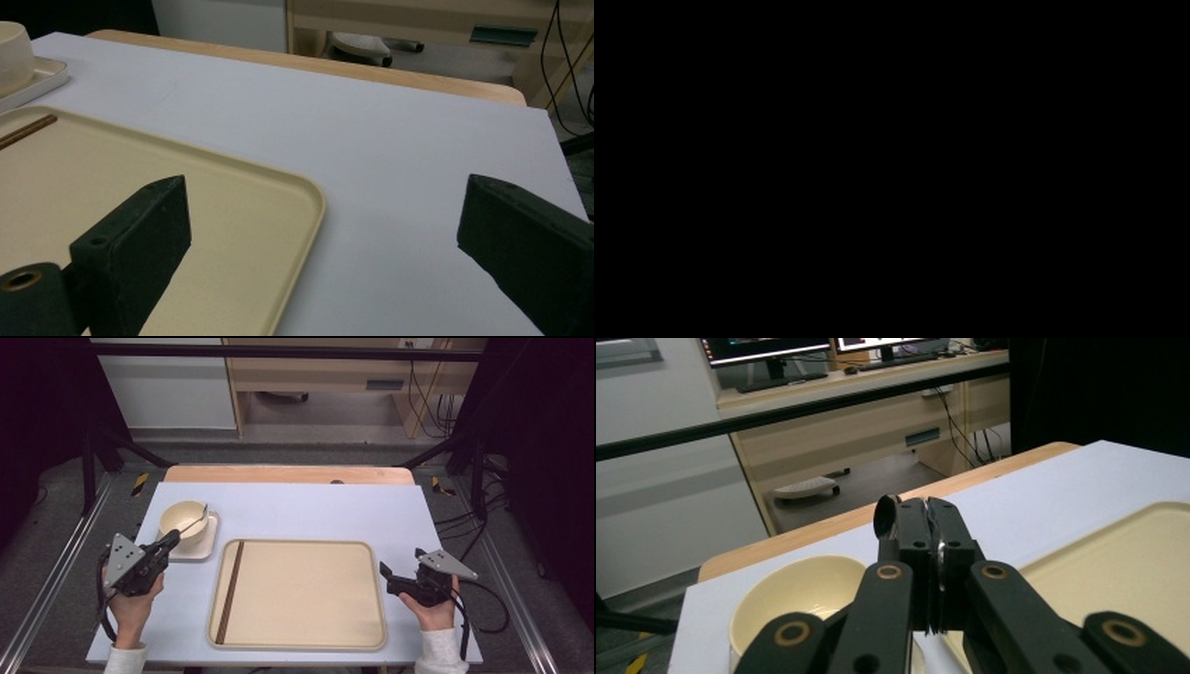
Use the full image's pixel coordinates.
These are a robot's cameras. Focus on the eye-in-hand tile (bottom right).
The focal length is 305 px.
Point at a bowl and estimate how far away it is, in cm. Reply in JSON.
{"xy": [799, 595], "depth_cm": 29.9}
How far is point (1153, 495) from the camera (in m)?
0.440
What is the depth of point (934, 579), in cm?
8.2
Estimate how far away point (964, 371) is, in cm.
131.8
